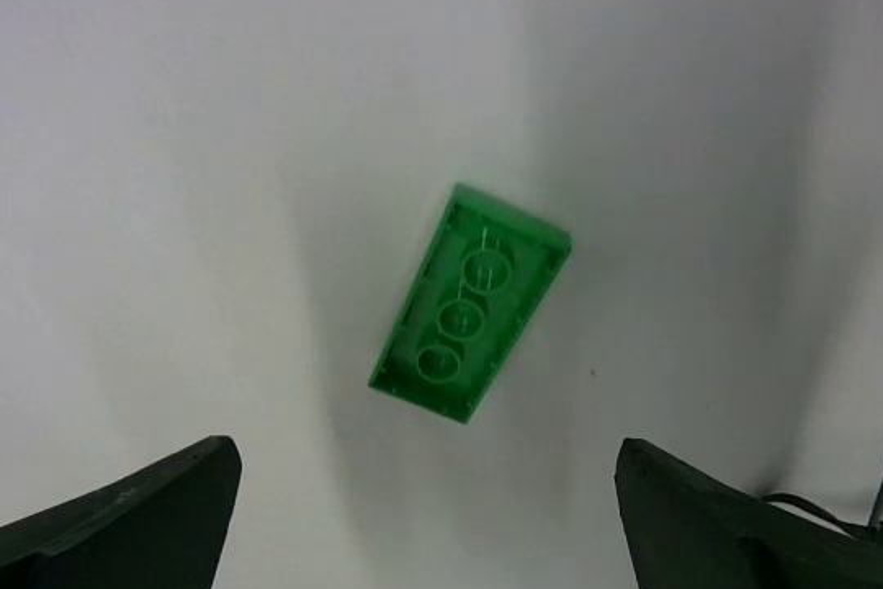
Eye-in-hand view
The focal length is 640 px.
> Measure the attached green brick at (494, 259) for me, longest side. In centimeters, please. Roughly is fine.
~6 centimetres.
> How wide is the attached green brick at (494, 259) from the gripper's point of view, in centimeters? Roughly is fine.
~3 centimetres.
> What's the depth to the attached green brick at (494, 259), in centimeters? Roughly is fine.
~17 centimetres.
